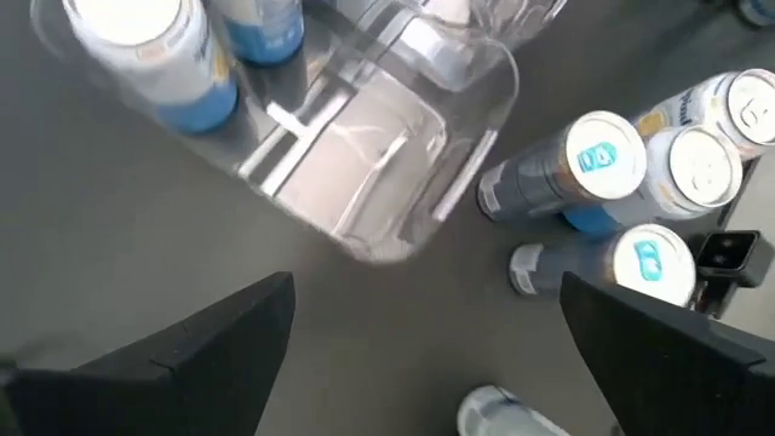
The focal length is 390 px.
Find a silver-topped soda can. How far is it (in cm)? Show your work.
Location: (583, 168)
Edge pixels: (553, 136), (568, 206)
Apparent span = √((568 − 553)² + (206 − 136)²) = 72 px
Real span ≈ 4.5 cm
Distance from the camera = focal length × real span / apparent span = 390 × 4.5 / 72 = 24.4 cm
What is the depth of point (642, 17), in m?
0.40
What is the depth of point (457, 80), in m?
0.34
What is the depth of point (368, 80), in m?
0.34
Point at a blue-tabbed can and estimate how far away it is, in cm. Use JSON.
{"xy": [262, 22], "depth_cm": 26.9}
